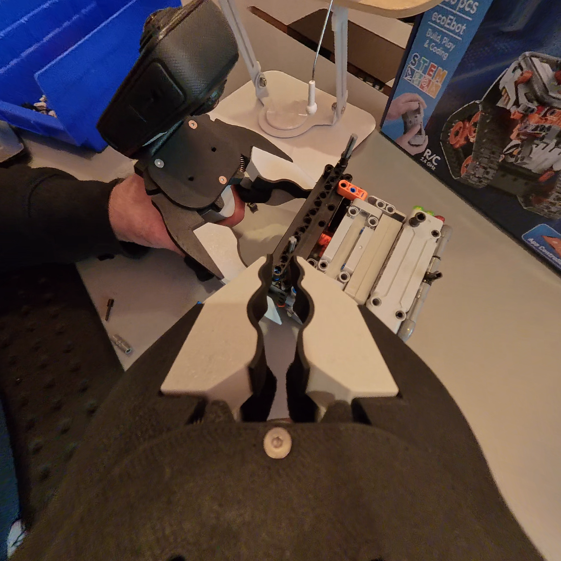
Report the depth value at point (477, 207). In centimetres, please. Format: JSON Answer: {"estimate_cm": 27.6}
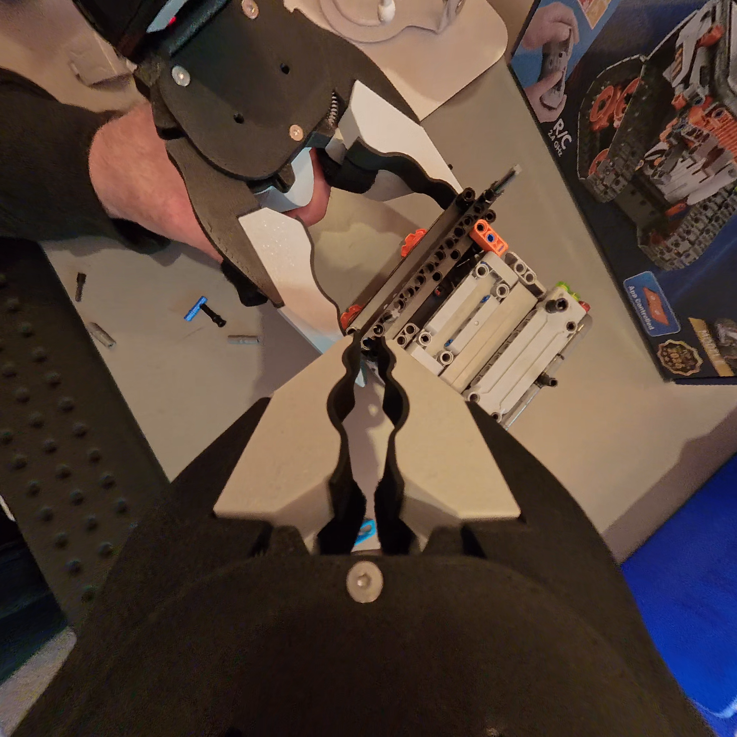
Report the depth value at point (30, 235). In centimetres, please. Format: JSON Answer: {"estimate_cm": 20.0}
